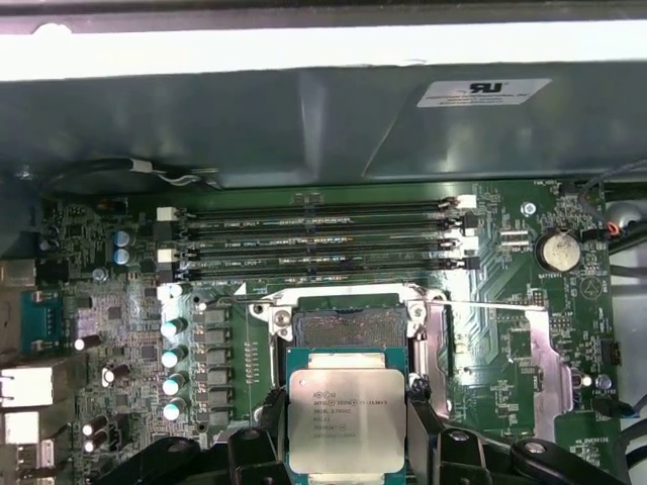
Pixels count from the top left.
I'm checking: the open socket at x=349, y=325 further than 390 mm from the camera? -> nope
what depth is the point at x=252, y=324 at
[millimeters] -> 209 mm
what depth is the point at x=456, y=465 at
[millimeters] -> 94 mm
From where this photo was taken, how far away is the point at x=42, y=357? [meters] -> 0.195 m
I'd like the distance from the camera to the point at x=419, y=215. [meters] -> 0.211 m
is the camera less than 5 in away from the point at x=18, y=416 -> nope
